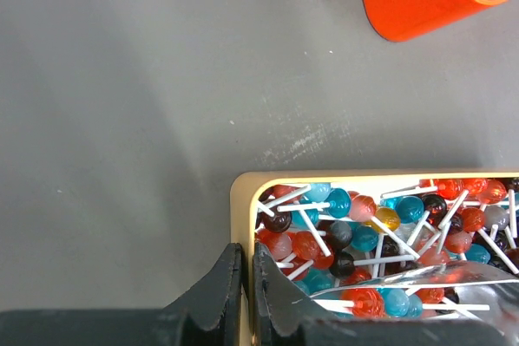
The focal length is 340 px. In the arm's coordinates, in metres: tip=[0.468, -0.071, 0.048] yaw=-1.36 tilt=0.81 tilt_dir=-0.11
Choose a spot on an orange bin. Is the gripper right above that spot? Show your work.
Orange bin: at (400, 21)
Going straight down, the gripper lands at: (232, 240)
Gap right in the picture ≈ 0.082 m
Gap up in the picture ≈ 0.108 m
Picture right, in the arm's axes = (cos(yaw), sin(yaw)) = (cos(-1.36), sin(-1.36)) = (0.209, -0.978)
Picture up, in the arm's axes = (-sin(yaw), cos(yaw)) = (0.978, 0.209)
Move = gap right × picture right + gap up × picture up = 0.082 × (0.209, -0.978) + 0.108 × (0.978, 0.209) = (0.123, -0.058) m
Goal = tip + move = (0.468, -0.071) + (0.123, -0.058) = (0.591, -0.129) m
Length of the move = √(0.123² + (-0.058)²) = 0.136 m
Lined up (within 0.02 m)? 0.136 ≥ 0.02, so no
